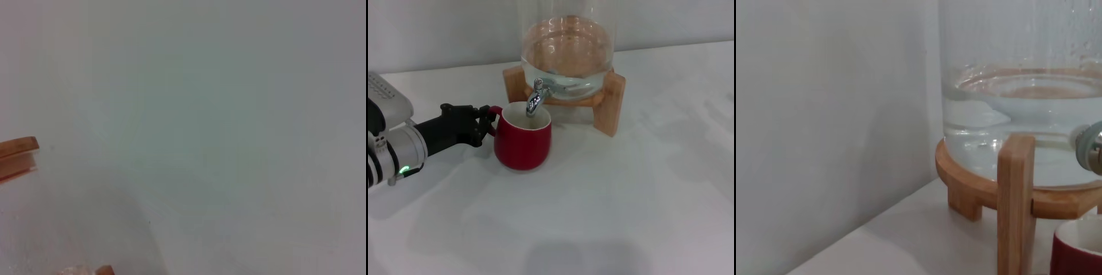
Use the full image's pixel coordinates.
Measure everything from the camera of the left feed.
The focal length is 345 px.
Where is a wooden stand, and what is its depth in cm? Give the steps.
Position in the image: (17, 153)
Edge pixels: (19, 138), (19, 176)
Size in the image = 176 - 138 = 38 px
Real size ≈ 3.5 cm
Depth = focal length · real size / size in the image = 345 · 3.5 / 38 = 31.8 cm
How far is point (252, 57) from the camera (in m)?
0.425
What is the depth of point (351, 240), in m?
0.402
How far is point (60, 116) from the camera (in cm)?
50.3
